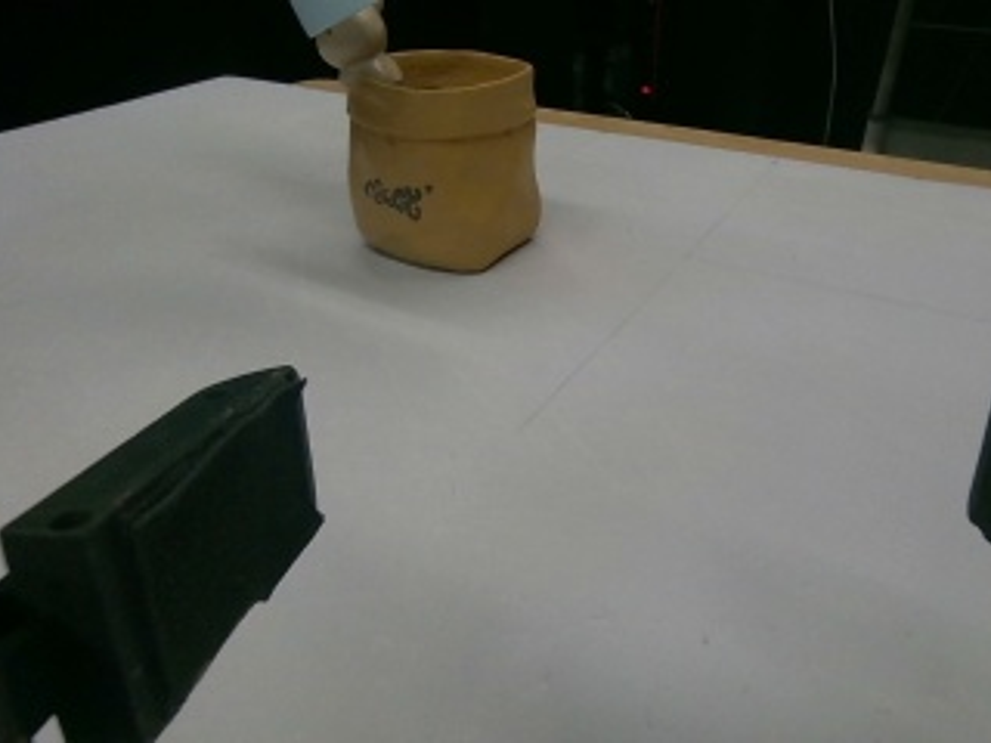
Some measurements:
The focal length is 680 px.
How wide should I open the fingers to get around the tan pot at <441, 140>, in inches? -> 3 inches
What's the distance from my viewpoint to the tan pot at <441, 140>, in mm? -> 260 millimeters
